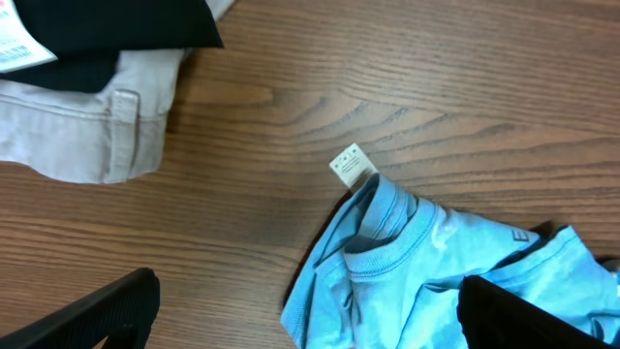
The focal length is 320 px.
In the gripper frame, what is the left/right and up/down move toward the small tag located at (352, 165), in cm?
Right by 3.2 cm, then down by 2.8 cm
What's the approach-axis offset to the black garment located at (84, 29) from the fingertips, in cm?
Approximately 6.3 cm
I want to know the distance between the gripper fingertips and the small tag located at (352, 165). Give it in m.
Approximately 0.158 m
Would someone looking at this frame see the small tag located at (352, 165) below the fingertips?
No
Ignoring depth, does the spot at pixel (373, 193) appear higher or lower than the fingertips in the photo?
Higher
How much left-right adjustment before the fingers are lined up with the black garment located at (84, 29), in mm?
Left by 88 mm
